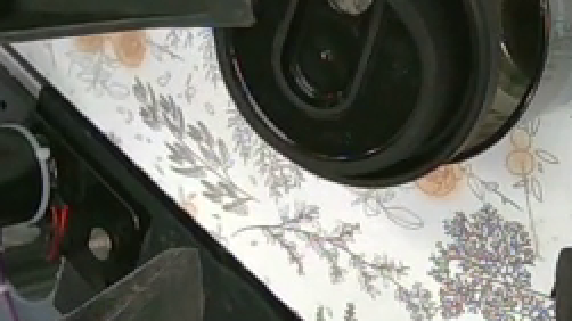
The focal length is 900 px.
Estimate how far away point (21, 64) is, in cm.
58.7
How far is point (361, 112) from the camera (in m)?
0.25
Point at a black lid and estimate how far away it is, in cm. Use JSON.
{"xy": [365, 67], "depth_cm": 24.2}
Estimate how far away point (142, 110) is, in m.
0.52
